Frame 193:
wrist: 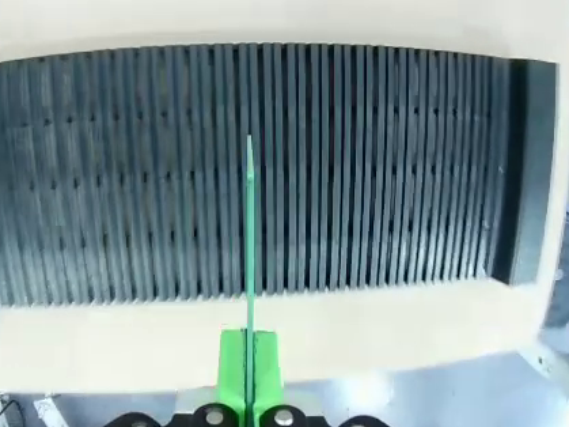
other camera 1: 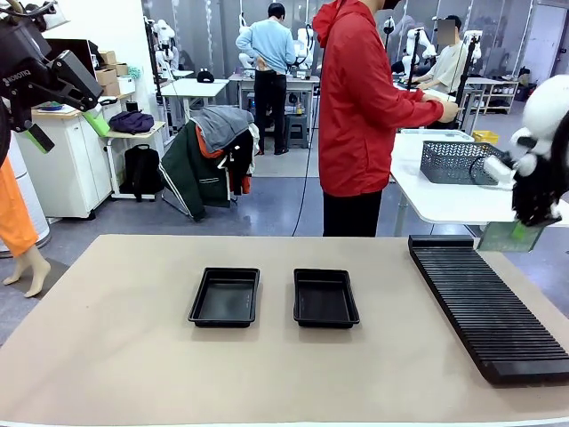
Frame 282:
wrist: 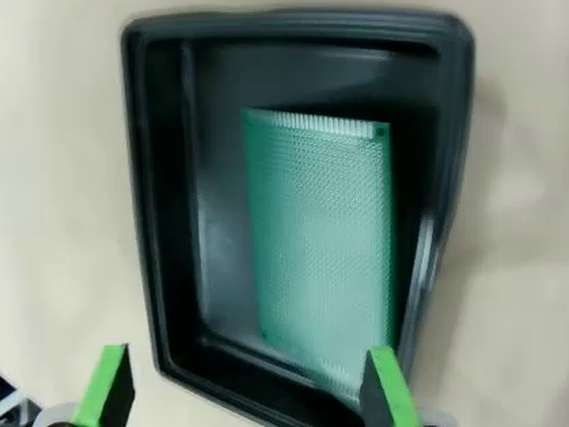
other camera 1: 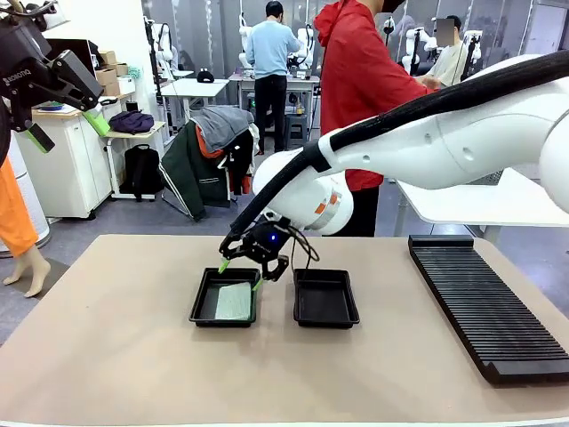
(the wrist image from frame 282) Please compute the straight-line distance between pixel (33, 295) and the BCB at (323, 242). 29.8 centimetres
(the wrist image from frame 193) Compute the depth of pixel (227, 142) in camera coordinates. 31.6 centimetres
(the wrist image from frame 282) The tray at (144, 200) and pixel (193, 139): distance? 3.8 centimetres
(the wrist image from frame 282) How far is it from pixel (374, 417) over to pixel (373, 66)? 12.1 centimetres
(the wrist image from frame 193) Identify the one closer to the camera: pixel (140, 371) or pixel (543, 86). pixel (543, 86)
